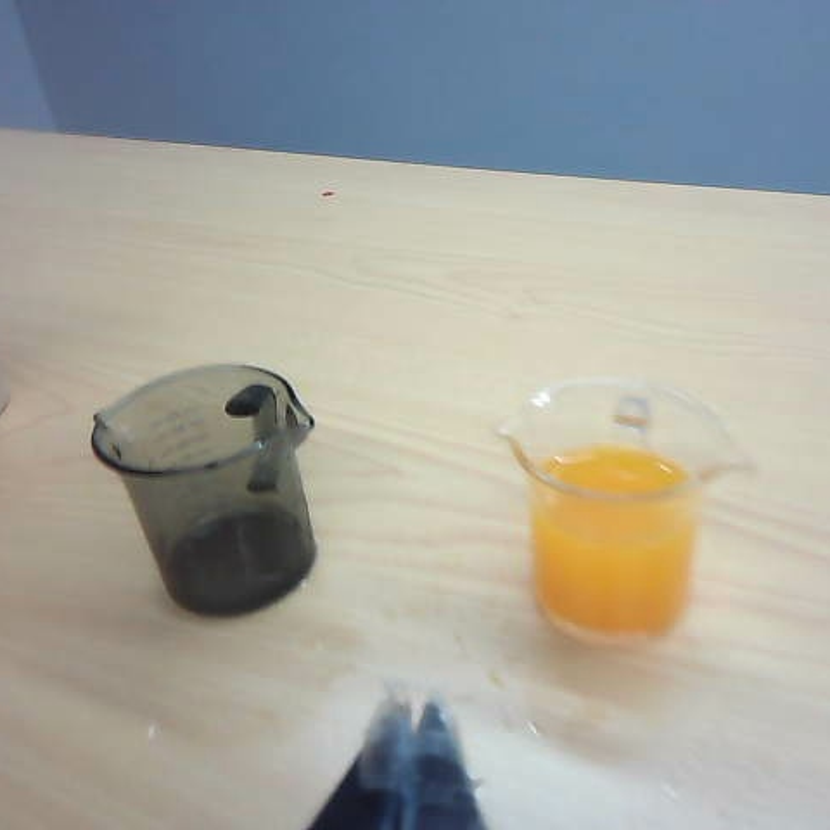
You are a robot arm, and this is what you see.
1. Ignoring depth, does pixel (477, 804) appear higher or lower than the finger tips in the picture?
Pixel (477, 804) is lower in the picture.
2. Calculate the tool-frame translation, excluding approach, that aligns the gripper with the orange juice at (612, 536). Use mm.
It's 41 millimeters to the right and 63 millimeters down.
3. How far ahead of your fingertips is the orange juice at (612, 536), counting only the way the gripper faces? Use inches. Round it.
4 inches from the fingertips.
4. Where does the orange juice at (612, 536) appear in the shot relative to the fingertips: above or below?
The orange juice at (612, 536) appears above the fingertips in the shot.
